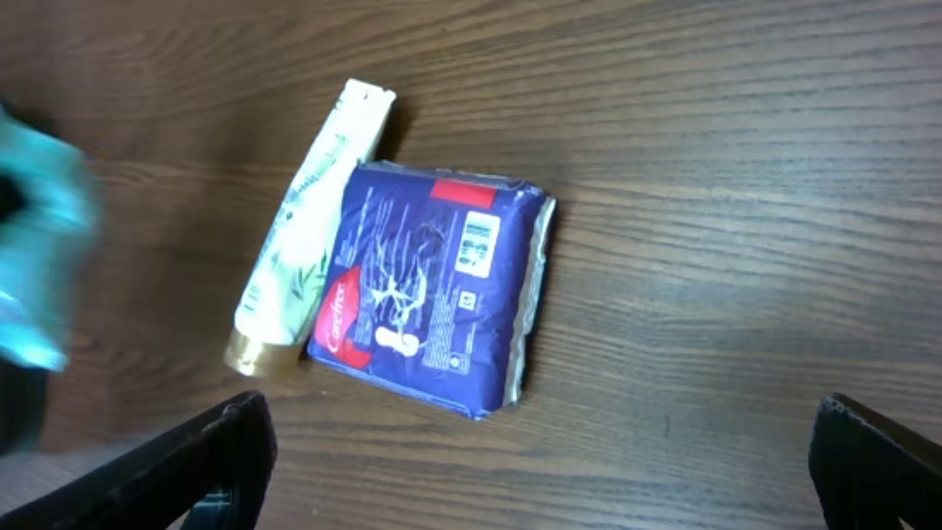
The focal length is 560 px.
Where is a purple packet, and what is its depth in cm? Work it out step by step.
Location: (431, 287)
Edges: (408, 395), (460, 173)
Span in the image = √((460 − 408)² + (395 − 173)²) = 228 px
True span ≈ 12.6 cm
Depth = focal length × true span / span in the image = 560 × 12.6 / 228 = 30.9 cm
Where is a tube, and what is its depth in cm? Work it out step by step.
Location: (314, 247)
Edges: (252, 375), (360, 81)
Span in the image = √((360 − 252)² + (375 − 81)²) = 313 px
True span ≈ 21.4 cm
Depth = focal length × true span / span in the image = 560 × 21.4 / 313 = 38.3 cm
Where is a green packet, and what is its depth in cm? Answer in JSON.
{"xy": [30, 254], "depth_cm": 25.4}
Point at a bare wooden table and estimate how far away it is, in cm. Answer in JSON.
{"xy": [767, 119], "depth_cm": 30.4}
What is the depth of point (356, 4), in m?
0.42
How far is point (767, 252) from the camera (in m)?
0.30
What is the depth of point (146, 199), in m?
0.49
